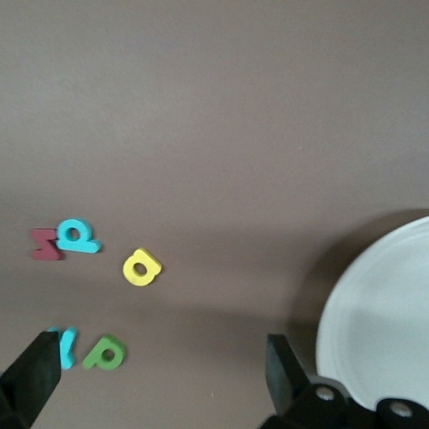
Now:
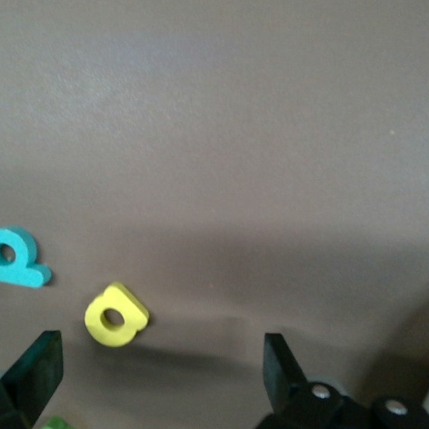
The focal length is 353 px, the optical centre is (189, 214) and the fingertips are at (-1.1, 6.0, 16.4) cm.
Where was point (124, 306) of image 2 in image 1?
[146, 261]
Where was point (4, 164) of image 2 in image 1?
[70, 180]
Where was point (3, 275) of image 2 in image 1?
[73, 247]
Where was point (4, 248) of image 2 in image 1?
[72, 230]
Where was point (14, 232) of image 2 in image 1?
[78, 220]
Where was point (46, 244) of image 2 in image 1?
[98, 226]
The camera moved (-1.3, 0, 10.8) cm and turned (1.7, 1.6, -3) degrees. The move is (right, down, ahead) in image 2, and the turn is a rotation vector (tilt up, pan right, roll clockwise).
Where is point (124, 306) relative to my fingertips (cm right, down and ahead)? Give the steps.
Same point in image 1: (146, 261)
Lens distortion: small
Without the rotation = (146, 261) rotated by (-1.7, -1.6, 3) degrees = (133, 269)
Disparity in y = 269 − 306 = -37 px
Pixels from centre = 269 − 214 = 55 px
Depth = (focal length × move down − pixels from centre × move ahead) ÷ disparity = (353 × 0 − 55 × 10.8) ÷ (-37) = (0 − 594) ÷ (-37) = -594 ÷ (-37) = 16.1 cm
Right of the camera = (x − centre x) × depth ÷ focal length = (124 − 189) × 16.1 ÷ 353 = -3.0 cm
Down from the camera = (y − centre y) × depth ÷ focal length = (306 − 214) × 16.1 ÷ 353 = 4.2 cm
From the fingertips = (right, down, depth) − fingertips = (-3.0, 4.2, 16.1) − (-1.1, 6.0, 16.4) = (-1.9, -1.8, -0.3) cm
Between the fingers? maybe
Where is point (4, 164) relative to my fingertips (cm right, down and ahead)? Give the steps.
Same point in image 1: (70, 180)
Lens distortion: small
Without the rotation = (70, 180) rotated by (-1.7, -1.6, 3) degrees = (61, 184)
Disparity in x = 61 − 4 = 57 px
Pixels from centre = 61 − 189 = -128 px
Depth = (focal length × move right − pixels from centre × move ahead) ÷ disparity = (353 × (-1.3) − (-128) × 10.8) ÷ 57 = (-458.9 − (-1382.4)) ÷ 57 = 923.5 ÷ 57 = 16.2 cm
Right of the camera = (x − centre x) × depth ÷ focal length = (4 − 189) × 16.2 ÷ 353 = -8.5 cm
Down from the camera = (y − centre y) × depth ÷ focal length = (164 − 214) × 16.2 ÷ 353 = -2.3 cm
From the fingertips = (right, down, depth) − fingertips = (-8.5, -2.3, 16.2) − (-1.1, 6.0, 16.4) = (-7.4, -8.3, -0.2) cm
Between the fingers? no
